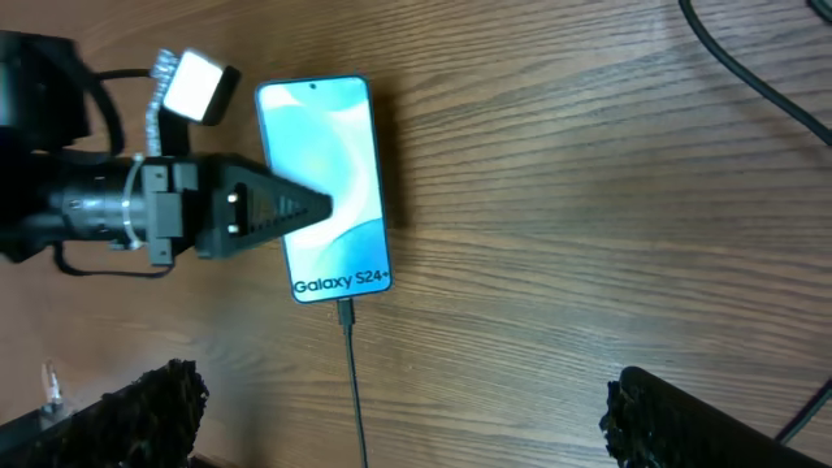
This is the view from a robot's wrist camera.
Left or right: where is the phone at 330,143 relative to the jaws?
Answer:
left
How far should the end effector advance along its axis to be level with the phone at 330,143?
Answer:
9 in
